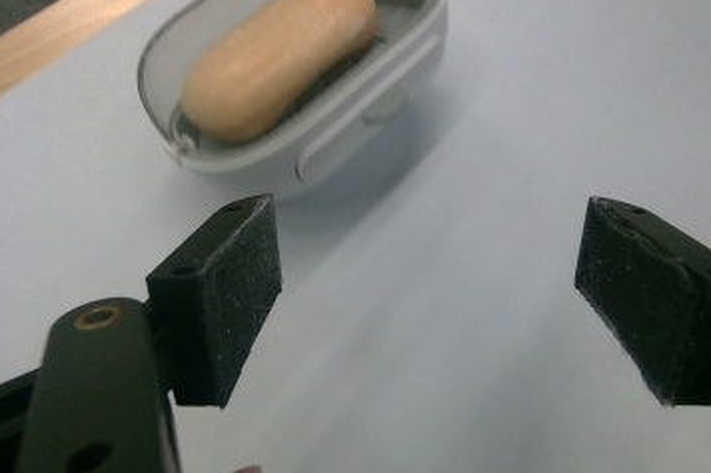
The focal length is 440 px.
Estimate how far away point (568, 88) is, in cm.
23.1
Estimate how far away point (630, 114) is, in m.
0.227
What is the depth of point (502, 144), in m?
0.218
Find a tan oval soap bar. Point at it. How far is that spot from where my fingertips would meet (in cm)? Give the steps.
Where the fingertips would meet: at (420, 215), depth: about 10.8 cm
Tan oval soap bar: at (308, 28), depth: about 16.8 cm
Ahead = object depth - fingertip depth = 16.8 - 10.8 = 6.0 cm
Right of the fingertips: about -4.1 cm
Down from the fingertips: about -7.5 cm
Total distance = sqrt(ahead^2 + right^2 + down^2) = sqrt(6.0^2 + (-4.1)^2 + (-7.5)^2) = 10.4 cm
